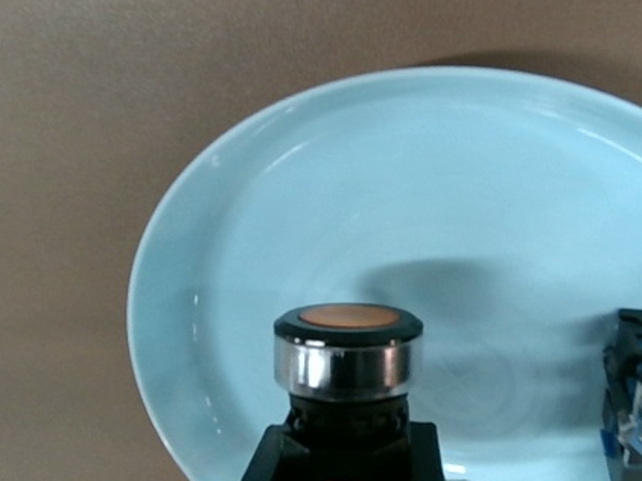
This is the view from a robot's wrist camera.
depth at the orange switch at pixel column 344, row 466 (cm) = 13.0
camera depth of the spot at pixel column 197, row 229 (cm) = 16.0
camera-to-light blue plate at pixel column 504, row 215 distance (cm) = 13.7
